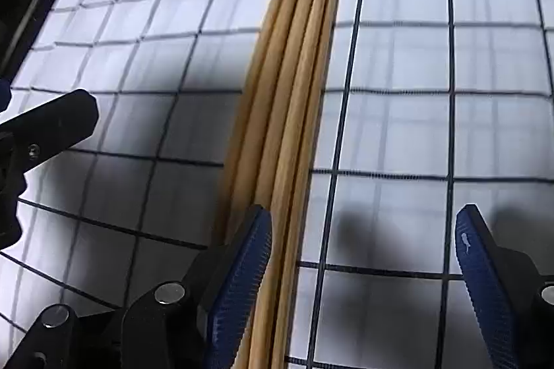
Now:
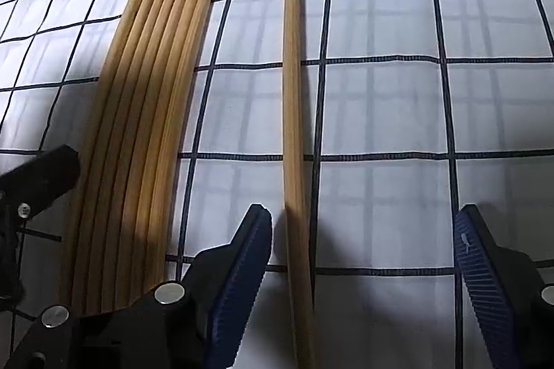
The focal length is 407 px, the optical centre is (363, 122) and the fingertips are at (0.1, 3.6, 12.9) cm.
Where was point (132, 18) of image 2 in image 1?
[269, 33]
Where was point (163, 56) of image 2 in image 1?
[299, 78]
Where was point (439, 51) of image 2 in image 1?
[550, 90]
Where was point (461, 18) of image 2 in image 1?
out of view
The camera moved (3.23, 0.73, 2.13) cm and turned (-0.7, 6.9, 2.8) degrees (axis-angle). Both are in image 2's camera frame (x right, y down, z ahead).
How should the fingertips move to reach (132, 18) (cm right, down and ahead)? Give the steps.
Match in image 1: (269, 33)
Lens distortion: too large to triangulate
Depth ≈ 17.6 cm
Right of the camera ≈ -11.6 cm
Down from the camera ≈ -5.2 cm
Offset = (right, down, depth) - fingertips = (-11.6, -5.2, 17.6) - (0.1, 3.6, 12.9) = (-11.7, -8.8, 4.7) cm
Between the fingers? no
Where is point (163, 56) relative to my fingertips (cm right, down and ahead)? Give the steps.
Match in image 1: (299, 78)
Lens distortion: too large to triangulate
Depth ≈ 16.3 cm
Right of the camera ≈ -8.8 cm
Down from the camera ≈ -2.9 cm
Offset = (right, down, depth) - fingertips = (-8.8, -2.9, 16.3) - (0.1, 3.6, 12.9) = (-8.9, -6.5, 3.4) cm
Between the fingers? no
